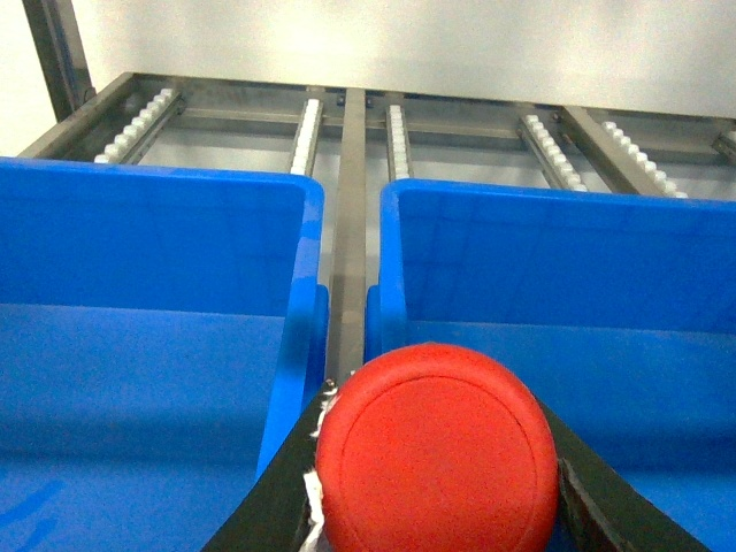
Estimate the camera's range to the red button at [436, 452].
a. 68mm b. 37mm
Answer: a. 68mm
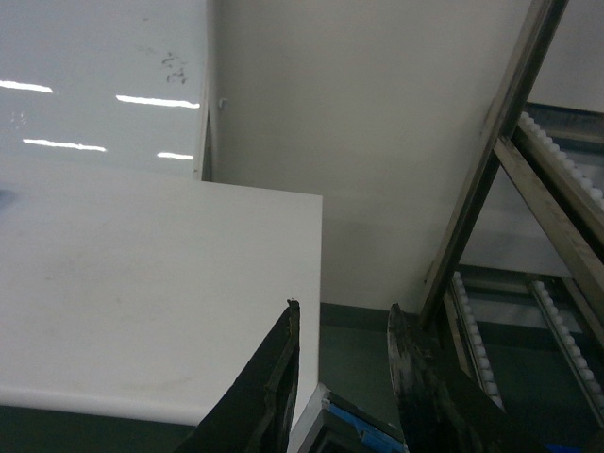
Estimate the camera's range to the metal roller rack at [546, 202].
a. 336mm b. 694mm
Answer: b. 694mm
